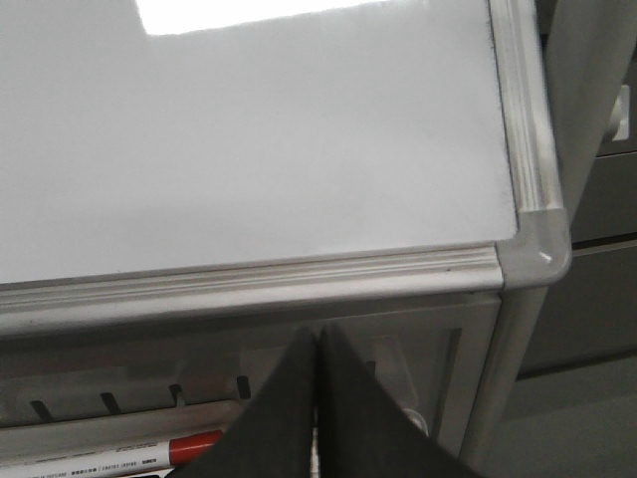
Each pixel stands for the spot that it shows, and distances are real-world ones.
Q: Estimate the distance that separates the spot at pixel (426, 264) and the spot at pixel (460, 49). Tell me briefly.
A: My estimate is 9.5 cm.
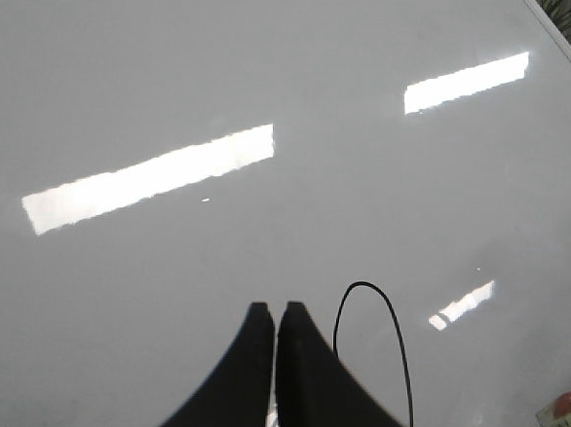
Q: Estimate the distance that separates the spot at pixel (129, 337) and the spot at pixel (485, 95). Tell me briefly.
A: My estimate is 38.6 cm.
